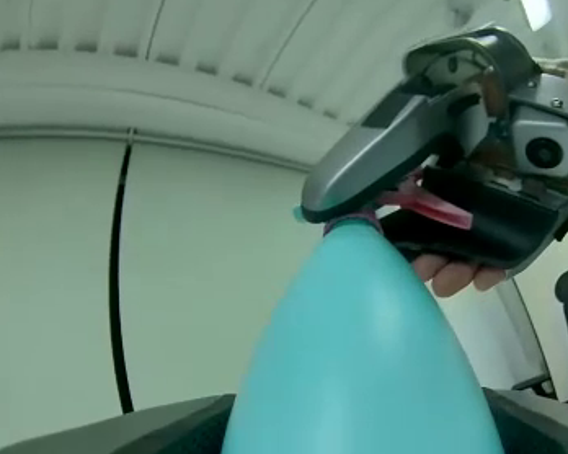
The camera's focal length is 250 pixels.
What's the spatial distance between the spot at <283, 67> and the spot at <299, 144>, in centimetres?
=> roughly 54 centimetres
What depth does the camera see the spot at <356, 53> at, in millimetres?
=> The depth is 1567 millimetres.
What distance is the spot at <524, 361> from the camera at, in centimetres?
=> Around 133 centimetres.
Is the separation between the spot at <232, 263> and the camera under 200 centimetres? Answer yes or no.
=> Yes
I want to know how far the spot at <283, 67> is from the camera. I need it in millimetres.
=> About 1624 millimetres from the camera.
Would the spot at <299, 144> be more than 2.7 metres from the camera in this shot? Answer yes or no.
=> No
